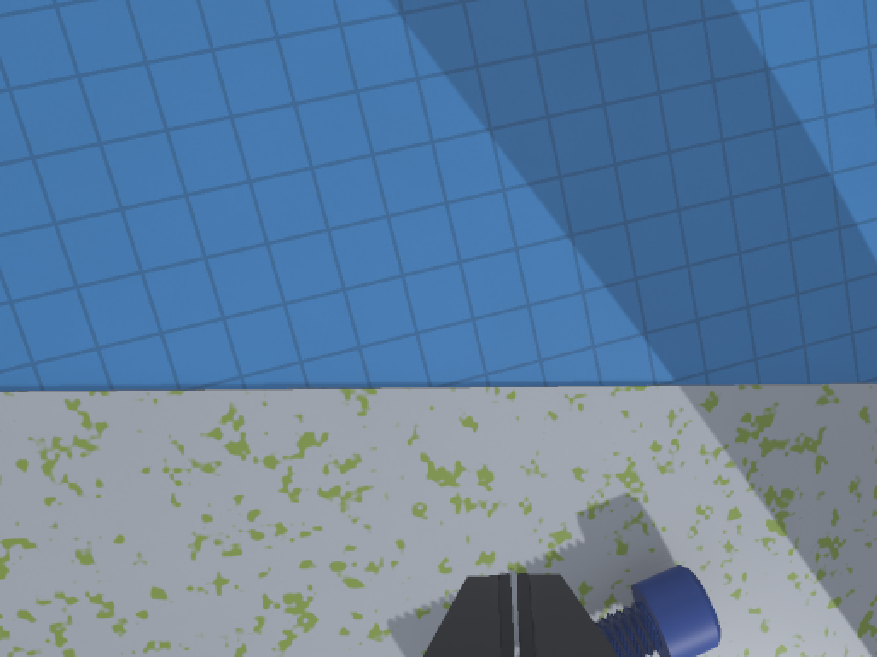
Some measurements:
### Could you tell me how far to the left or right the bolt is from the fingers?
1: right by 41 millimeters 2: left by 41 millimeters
1

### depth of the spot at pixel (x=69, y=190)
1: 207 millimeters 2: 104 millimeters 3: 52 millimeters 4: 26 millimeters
1

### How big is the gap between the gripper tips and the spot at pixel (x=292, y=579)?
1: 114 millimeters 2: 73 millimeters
1

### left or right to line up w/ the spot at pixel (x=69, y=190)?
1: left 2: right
1

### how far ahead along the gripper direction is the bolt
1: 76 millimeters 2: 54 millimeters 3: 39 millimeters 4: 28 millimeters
1

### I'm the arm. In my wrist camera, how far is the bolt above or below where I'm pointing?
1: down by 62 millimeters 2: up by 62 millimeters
1

